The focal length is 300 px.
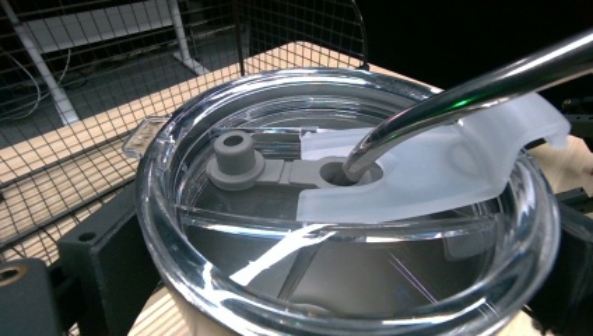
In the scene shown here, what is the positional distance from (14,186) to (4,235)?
0.211ft

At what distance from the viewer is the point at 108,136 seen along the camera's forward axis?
38.5 cm

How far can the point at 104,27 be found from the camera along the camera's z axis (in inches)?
68.11

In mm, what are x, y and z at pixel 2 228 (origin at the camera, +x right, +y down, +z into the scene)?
(-273, 56, 280)

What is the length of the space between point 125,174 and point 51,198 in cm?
7.0

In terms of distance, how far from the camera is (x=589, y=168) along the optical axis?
1.095ft

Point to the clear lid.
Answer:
(336, 279)

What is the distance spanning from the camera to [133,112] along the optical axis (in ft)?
1.403

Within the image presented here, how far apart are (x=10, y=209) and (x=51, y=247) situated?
78mm

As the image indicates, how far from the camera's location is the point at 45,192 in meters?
0.311

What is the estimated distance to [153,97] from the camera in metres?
0.465

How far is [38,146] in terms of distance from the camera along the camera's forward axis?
1.180 feet

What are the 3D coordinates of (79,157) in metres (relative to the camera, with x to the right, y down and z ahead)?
(-0.254, -0.013, 0.351)

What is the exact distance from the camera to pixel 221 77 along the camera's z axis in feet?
1.681
